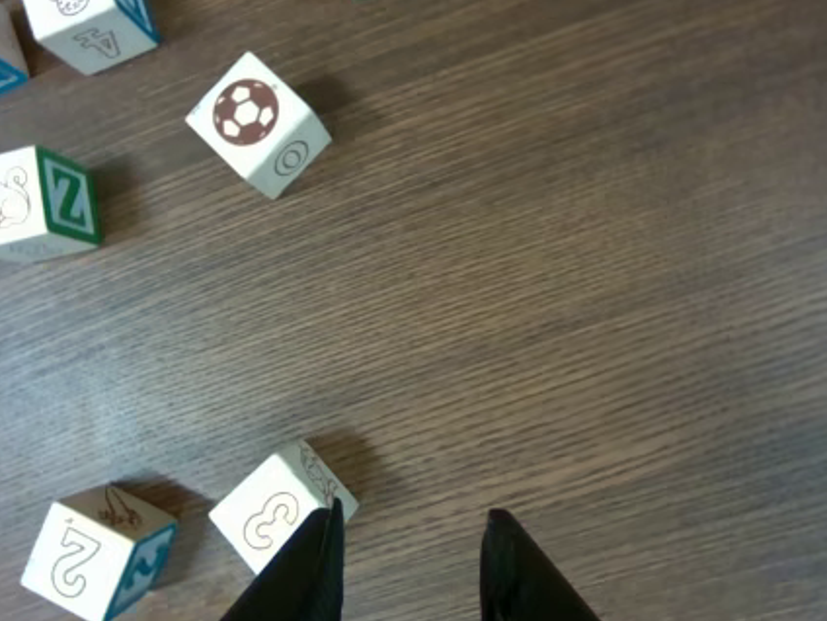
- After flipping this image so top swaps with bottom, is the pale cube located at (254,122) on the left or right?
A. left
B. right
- A. left
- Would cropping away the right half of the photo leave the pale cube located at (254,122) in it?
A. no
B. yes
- B. yes
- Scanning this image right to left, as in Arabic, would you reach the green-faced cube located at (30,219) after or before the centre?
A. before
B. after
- B. after
